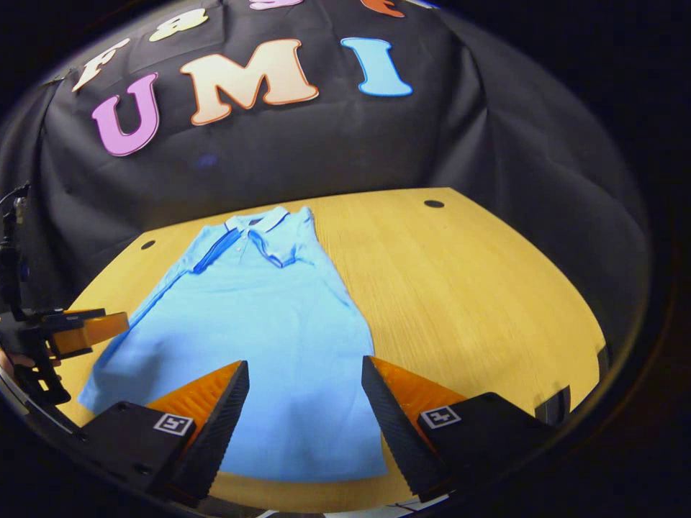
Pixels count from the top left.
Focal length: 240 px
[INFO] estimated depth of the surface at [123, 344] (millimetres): 202
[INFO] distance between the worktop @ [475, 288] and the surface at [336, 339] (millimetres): 214
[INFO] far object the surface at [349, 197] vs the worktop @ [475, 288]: surface at [349, 197]
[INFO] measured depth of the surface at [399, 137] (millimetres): 586
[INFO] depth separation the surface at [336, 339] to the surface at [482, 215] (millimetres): 253
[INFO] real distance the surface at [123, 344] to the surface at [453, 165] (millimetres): 1003
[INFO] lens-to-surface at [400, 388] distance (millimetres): 102
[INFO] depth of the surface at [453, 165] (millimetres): 678
